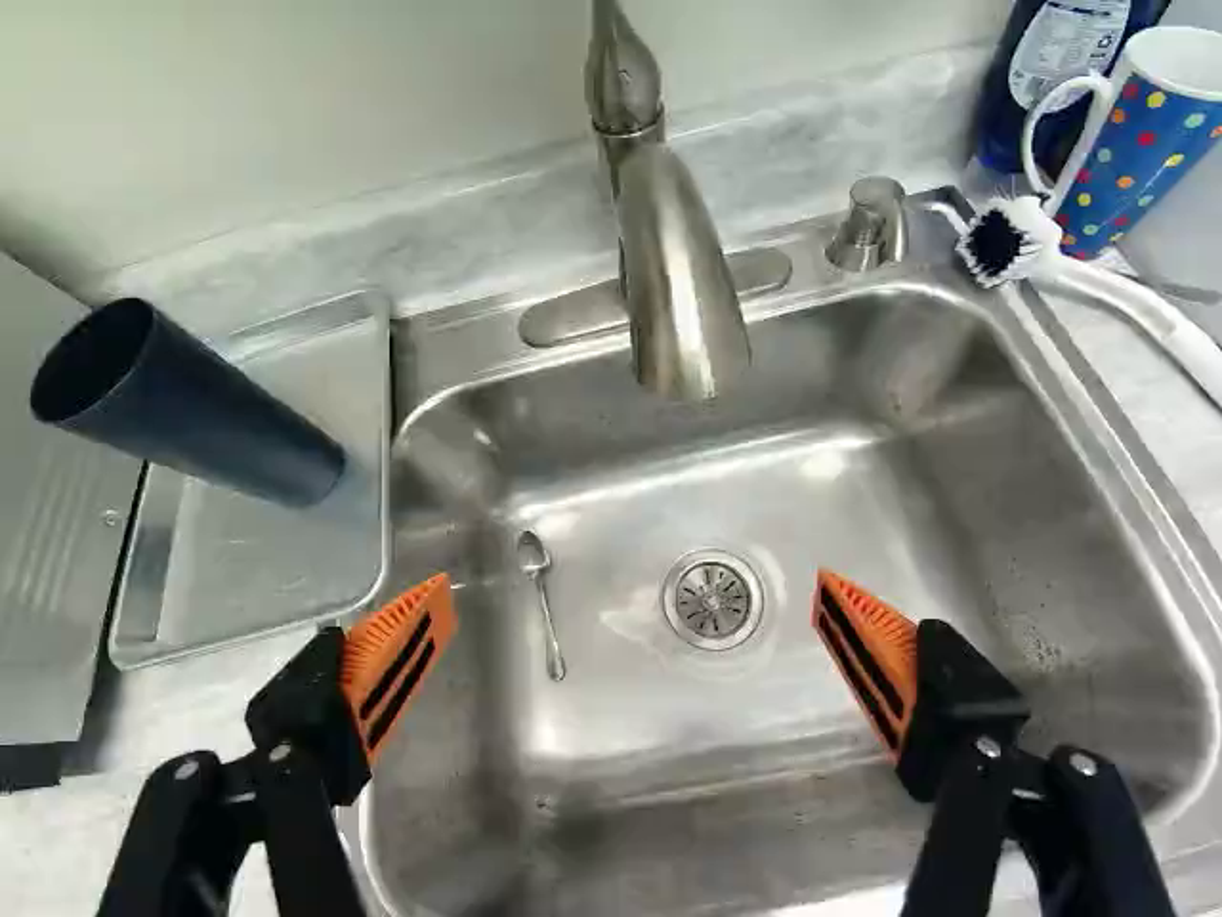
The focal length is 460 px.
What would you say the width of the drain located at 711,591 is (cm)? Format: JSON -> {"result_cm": 11.3}
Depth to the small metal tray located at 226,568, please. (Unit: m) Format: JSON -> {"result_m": 0.377}
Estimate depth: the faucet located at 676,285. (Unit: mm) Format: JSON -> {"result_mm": 181}
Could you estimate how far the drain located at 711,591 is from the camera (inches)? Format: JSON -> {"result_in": 20.9}
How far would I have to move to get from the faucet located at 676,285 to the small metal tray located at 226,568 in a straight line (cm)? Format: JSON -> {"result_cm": 43.5}
